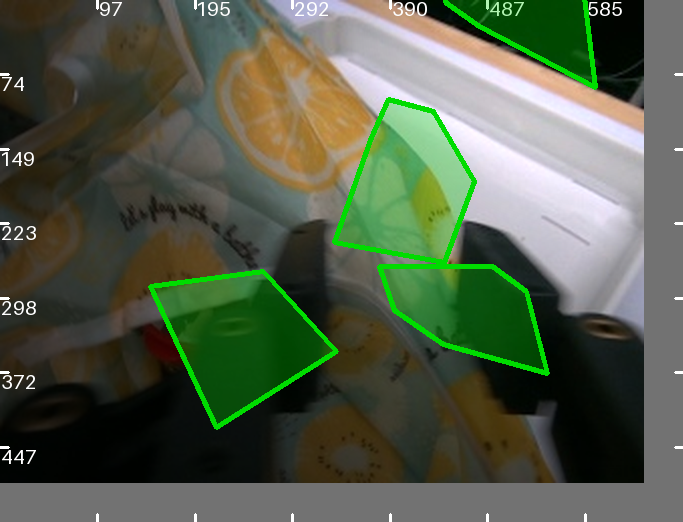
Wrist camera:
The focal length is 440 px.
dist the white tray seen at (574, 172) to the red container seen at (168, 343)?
Roughly 0.311 meters.
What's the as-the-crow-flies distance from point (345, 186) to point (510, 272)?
Close to 0.059 meters.
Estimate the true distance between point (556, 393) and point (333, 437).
It comes to 0.145 meters.
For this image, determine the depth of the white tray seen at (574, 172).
0.317 meters from the camera.
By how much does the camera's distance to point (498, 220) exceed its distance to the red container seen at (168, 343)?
My estimate is 0.146 meters.
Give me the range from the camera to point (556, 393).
It's roughly 0.069 meters from the lens.
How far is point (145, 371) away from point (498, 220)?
It's about 0.229 meters.
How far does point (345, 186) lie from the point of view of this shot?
Roughly 0.126 meters.
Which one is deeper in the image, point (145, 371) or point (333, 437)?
Probably point (333, 437).
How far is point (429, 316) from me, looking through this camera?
The camera is 0.112 meters from point (429, 316).
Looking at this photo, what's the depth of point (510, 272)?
It's roughly 0.080 meters from the lens.
